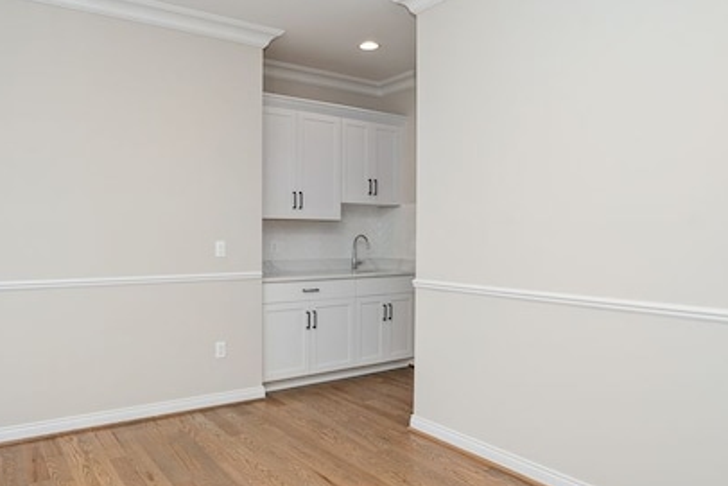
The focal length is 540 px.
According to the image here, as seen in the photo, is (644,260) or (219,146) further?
(219,146)

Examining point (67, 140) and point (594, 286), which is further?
point (67, 140)

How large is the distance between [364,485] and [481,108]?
214 centimetres

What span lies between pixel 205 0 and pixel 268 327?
7.82 ft

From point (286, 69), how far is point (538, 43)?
2785 millimetres

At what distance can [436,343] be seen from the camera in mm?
3468

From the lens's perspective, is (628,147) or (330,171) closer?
(628,147)

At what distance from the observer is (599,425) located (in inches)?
103

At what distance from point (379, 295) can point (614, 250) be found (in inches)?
103

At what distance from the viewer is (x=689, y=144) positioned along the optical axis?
231 centimetres

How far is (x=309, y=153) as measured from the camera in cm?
481

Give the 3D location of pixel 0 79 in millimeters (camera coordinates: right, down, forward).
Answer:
(-2150, -965, 3071)

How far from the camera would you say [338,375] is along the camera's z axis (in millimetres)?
4740

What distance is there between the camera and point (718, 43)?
2.23m

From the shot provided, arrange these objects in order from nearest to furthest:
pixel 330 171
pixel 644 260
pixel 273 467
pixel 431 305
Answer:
1. pixel 644 260
2. pixel 273 467
3. pixel 431 305
4. pixel 330 171

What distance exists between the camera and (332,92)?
5.51 metres

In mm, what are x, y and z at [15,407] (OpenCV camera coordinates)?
(-2110, 996, 3107)

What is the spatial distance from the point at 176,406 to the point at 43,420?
84 cm

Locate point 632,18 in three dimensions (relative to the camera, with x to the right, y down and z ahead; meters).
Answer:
(1.15, -0.97, 2.50)

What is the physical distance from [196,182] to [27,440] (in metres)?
1.96

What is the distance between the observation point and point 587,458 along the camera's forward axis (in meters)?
2.65

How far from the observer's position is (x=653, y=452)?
7.90 ft

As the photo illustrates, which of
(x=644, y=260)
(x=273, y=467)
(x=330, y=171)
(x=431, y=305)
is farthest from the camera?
(x=330, y=171)
